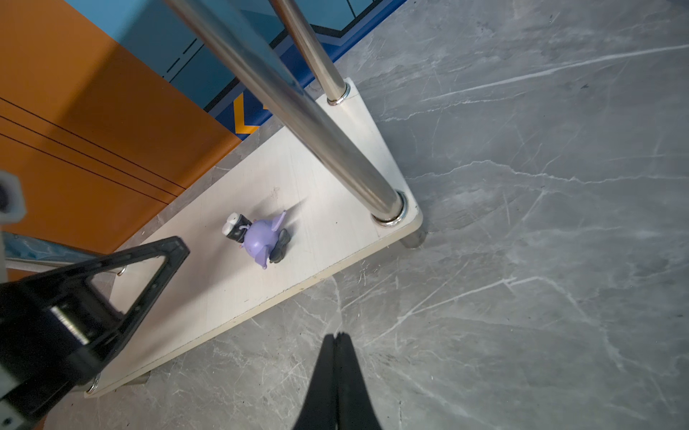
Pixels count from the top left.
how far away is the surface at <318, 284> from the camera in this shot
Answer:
280mm
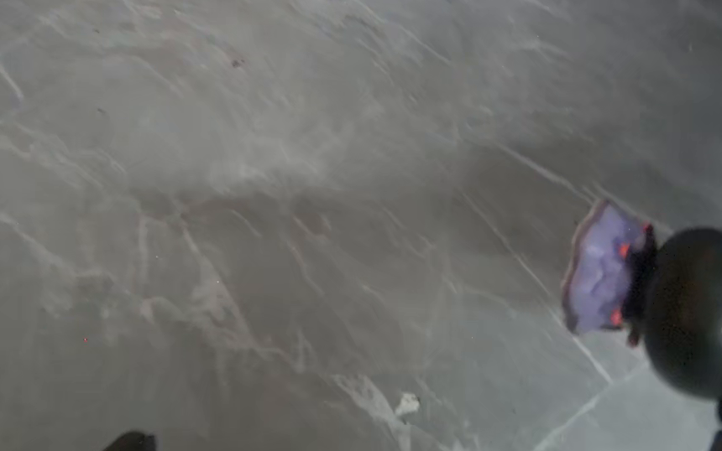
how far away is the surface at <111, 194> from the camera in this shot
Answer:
196mm
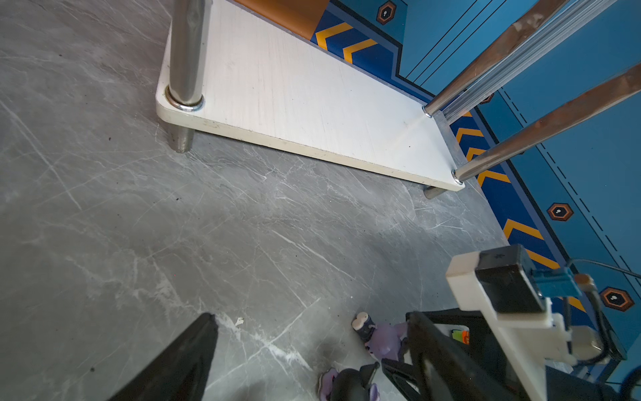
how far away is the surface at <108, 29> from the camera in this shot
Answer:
263mm
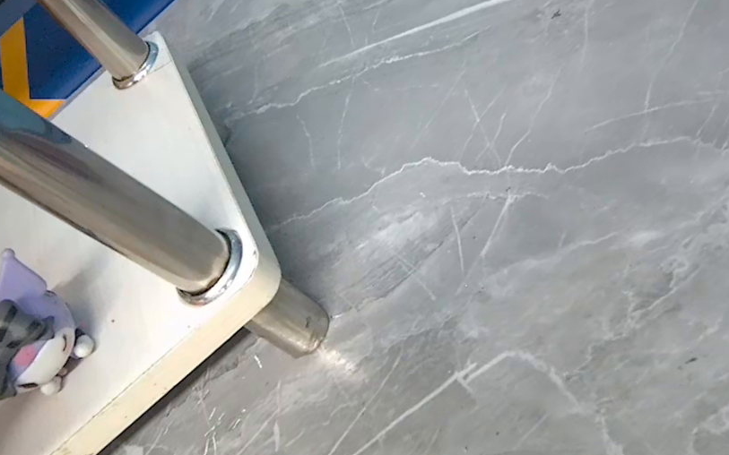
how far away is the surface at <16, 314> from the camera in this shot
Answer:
225mm
